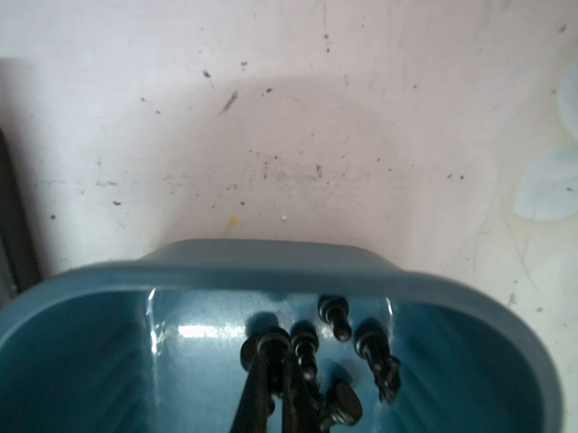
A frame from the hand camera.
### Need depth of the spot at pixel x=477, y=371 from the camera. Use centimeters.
8

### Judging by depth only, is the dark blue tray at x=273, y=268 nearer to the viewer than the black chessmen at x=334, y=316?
Yes.

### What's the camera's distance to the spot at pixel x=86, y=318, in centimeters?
8

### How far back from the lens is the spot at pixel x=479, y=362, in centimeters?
8

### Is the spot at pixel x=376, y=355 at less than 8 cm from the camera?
No.

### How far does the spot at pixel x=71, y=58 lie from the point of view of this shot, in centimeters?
10

